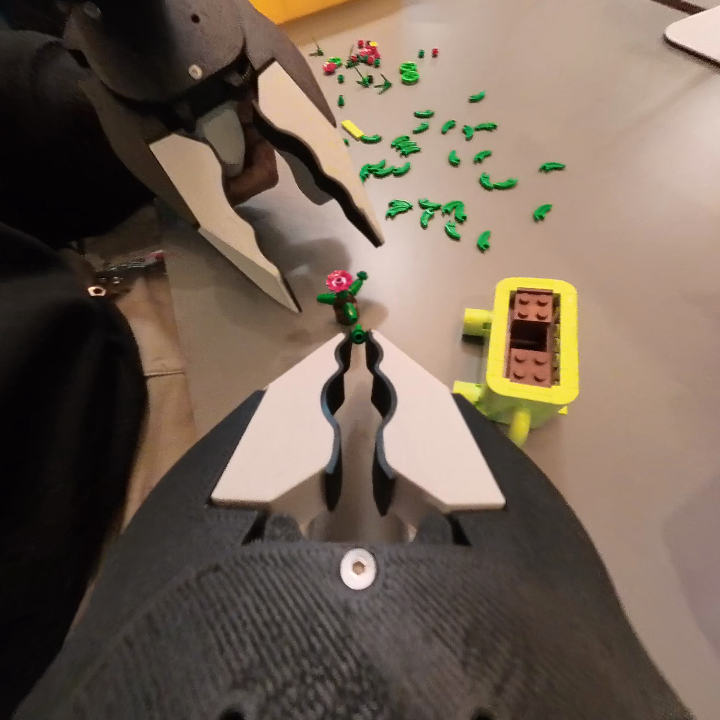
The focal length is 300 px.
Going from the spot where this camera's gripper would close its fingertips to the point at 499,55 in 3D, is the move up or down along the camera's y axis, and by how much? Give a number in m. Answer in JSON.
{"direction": "up", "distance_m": 0.311}

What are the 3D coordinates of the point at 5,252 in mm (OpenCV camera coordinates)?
(-209, -63, 178)

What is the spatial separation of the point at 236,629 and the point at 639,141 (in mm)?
385

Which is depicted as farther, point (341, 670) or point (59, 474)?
point (59, 474)

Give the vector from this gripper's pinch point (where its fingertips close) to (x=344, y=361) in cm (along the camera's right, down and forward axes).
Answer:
(-0.6, 1.5, -3.2)

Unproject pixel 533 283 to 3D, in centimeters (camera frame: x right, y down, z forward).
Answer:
(8.6, -3.8, 14.9)

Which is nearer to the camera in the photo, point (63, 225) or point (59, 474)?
point (59, 474)

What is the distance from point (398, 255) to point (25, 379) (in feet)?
0.728

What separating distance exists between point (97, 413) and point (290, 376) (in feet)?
0.499

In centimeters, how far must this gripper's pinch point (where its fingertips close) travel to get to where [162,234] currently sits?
21.7

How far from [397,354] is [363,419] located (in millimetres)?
72

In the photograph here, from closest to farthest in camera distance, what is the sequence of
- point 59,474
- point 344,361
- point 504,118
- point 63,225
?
point 344,361 → point 59,474 → point 63,225 → point 504,118

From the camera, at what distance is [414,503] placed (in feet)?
0.225

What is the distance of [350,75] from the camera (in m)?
0.340

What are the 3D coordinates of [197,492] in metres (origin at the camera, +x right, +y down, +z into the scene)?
(-0.035, 0.029, 0.065)

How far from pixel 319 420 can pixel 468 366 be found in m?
0.124

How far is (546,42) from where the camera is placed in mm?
324

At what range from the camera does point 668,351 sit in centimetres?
17.1

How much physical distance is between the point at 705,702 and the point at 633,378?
131 mm

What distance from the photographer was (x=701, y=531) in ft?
0.442

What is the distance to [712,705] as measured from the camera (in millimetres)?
112

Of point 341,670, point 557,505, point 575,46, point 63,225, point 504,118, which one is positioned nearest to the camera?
point 341,670

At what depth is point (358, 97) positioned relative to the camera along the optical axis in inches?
12.56

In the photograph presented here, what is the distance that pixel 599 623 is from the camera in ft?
0.155

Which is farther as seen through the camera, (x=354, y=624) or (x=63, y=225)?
(x=63, y=225)

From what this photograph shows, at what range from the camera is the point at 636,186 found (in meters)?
0.225

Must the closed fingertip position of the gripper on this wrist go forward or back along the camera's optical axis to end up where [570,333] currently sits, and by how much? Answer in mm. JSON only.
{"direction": "back", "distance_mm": 18}
